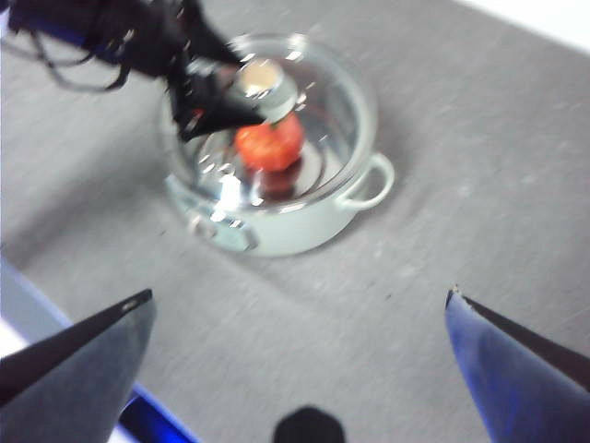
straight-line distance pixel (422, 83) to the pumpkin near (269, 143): 30.1cm
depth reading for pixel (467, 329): 11.6cm
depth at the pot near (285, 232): 44.6cm
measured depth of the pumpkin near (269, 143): 48.1cm
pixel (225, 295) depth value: 50.8cm
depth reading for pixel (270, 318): 49.5cm
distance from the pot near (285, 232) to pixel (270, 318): 11.7cm
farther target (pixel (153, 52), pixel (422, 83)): pixel (422, 83)
